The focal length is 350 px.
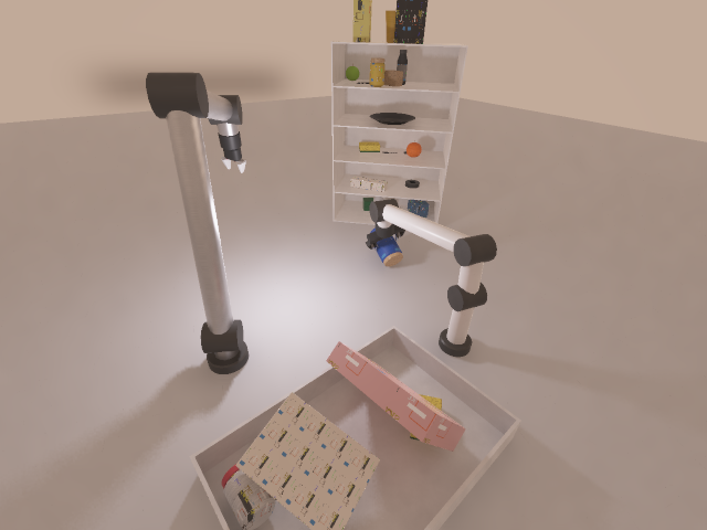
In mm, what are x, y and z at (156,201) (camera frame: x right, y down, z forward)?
(-1087, -350, 1930)

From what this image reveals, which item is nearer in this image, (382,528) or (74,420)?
(382,528)

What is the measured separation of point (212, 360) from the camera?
971 millimetres

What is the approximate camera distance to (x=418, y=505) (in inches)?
28.05

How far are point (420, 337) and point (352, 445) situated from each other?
48.2 cm

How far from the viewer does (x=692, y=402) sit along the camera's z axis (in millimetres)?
931

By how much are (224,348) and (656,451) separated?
108.0 centimetres

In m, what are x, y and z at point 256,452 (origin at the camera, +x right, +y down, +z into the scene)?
(-0.182, 0.353, 0.660)

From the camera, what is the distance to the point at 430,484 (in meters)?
0.746

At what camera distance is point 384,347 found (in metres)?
1.050

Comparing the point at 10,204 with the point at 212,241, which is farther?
the point at 10,204

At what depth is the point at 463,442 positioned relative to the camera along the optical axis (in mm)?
824

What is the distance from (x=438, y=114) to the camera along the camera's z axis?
1668mm

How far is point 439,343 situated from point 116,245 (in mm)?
1417

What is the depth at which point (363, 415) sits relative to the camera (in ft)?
2.873

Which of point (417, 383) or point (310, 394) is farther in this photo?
point (417, 383)

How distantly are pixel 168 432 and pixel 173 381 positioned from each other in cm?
15.2
